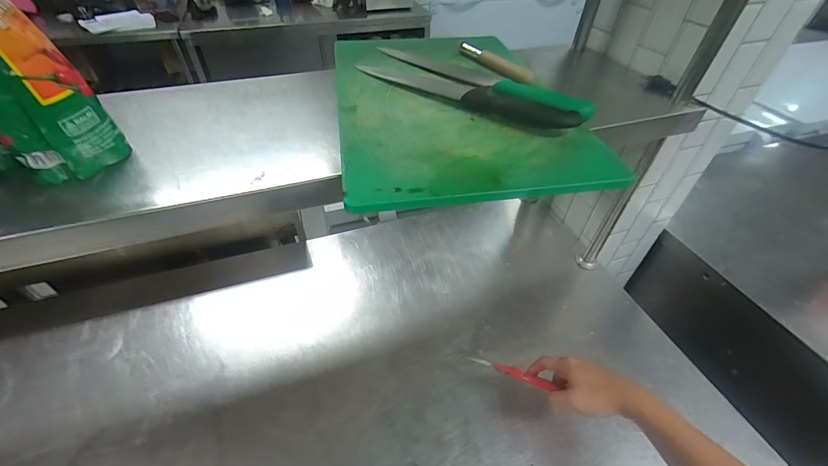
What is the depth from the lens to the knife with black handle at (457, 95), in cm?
48.3
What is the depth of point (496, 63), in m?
0.56
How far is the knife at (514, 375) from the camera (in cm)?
51.4
